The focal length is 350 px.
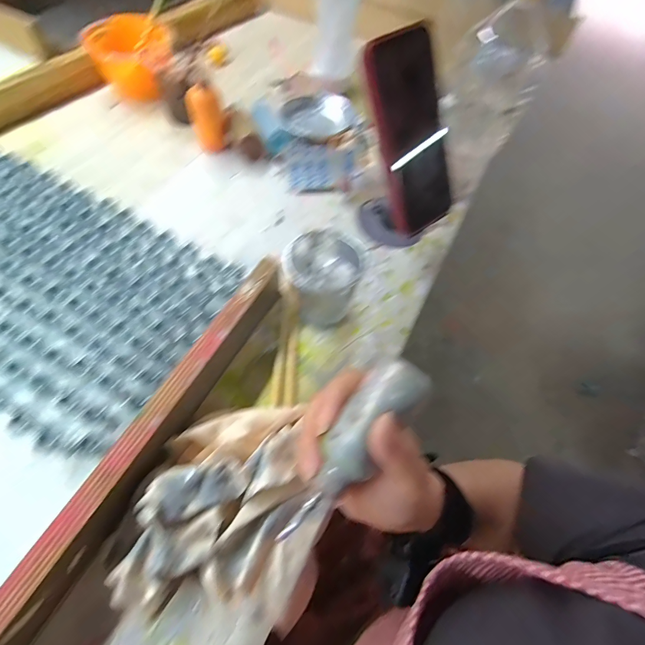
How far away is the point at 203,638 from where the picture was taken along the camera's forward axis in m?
0.219

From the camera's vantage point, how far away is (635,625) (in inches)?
5.74

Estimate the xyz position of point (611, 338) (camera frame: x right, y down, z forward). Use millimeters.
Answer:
(1204, 65, 1462)

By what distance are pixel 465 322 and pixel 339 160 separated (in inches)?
59.49

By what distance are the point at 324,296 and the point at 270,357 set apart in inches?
2.96

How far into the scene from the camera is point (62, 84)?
0.458 metres

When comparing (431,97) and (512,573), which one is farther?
(431,97)

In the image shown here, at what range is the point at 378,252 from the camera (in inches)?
15.60

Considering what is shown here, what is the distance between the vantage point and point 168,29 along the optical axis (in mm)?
493

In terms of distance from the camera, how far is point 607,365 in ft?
4.777

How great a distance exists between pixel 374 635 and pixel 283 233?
14.68 inches

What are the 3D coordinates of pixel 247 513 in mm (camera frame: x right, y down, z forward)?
(-52, 133, 245)

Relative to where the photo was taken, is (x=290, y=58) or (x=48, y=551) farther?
(x=290, y=58)

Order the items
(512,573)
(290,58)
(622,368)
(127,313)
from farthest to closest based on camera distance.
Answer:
1. (622,368)
2. (290,58)
3. (127,313)
4. (512,573)

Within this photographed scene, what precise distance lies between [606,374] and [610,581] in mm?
1666

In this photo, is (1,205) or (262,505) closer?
(262,505)

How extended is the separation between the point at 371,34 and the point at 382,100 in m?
0.488

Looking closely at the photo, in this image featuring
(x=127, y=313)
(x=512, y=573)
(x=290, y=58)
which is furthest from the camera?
(x=290, y=58)

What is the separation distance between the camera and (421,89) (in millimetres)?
315

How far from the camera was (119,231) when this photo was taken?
0.348 m

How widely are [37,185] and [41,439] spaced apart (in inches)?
10.92

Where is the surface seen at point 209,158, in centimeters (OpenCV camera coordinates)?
(-14.3, -20.7, 44.3)

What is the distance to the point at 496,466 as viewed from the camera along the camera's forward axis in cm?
33.3
